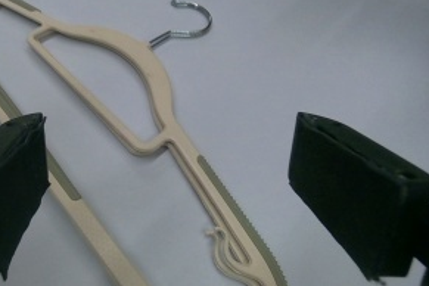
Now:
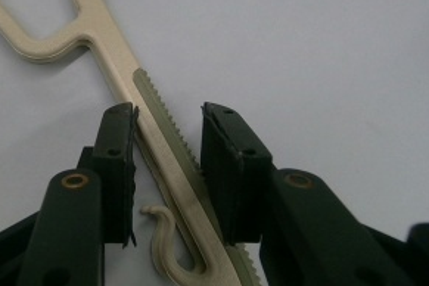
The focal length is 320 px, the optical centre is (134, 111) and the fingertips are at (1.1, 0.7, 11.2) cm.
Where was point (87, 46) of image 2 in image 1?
[167, 146]
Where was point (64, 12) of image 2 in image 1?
[154, 128]
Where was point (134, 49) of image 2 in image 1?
[196, 145]
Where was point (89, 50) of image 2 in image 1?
[168, 148]
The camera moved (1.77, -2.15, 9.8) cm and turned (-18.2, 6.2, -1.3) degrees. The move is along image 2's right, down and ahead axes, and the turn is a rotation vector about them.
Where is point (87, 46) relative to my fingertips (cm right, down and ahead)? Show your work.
Match in image 1: (167, 146)
Lens distortion: small
Corrected for the turn = (167, 146) rotated by (18.2, -6.2, 1.3) degrees = (133, 44)
Parallax in x = 133 − 87 = 46 px
Pixels from centre = 133 − 134 = -1 px
Depth = (focal length × move right − pixels from centre × move ahead) ÷ parallax = (320 × 1.77 − (-1) × 9.8) ÷ 46 = (566.4 − (-9.8)) ÷ 46 = 576.2 ÷ 46 = 12.5 cm
Right of the camera = (x − centre x) × depth ÷ focal length = (87 − 134) × 12.5 ÷ 320 = -1.8 cm
Down from the camera = (y − centre y) × depth ÷ focal length = (46 − 111) × 12.5 ÷ 320 = -2.5 cm
From the fingertips = (right, down, depth) − fingertips = (-1.8, -2.5, 12.5) − (1.1, 0.7, 11.2) = (-2.9, -3.2, 1.3) cm
If I closed now, would that point be between the fingertips? no
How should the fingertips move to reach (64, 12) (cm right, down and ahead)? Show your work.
Match in image 1: (154, 128)
Lens distortion: small
Corrected for the turn = (154, 128) rotated by (18.2, -6.2, 1.3) degrees = (120, 24)
Parallax in x = 120 − 64 = 56 px
Pixels from centre = 120 − 134 = -14 px
Depth = (focal length × move right − pixels from centre × move ahead) ÷ parallax = (320 × 1.77 − (-14) × 9.8) ÷ 56 = (566.4 − (-137.2)) ÷ 56 = 703.6 ÷ 56 = 12.6 cm
Right of the camera = (x − centre x) × depth ÷ focal length = (64 − 134) × 12.6 ÷ 320 = -2.8 cm
Down from the camera = (y − centre y) × depth ÷ focal length = (12 − 111) × 12.6 ÷ 320 = -3.9 cm
From the fingertips = (right, down, depth) − fingertips = (-2.8, -3.9, 12.6) − (1.1, 0.7, 11.2) = (-3.9, -4.6, 1.4) cm
If I closed now, would that point be between the fingertips? no
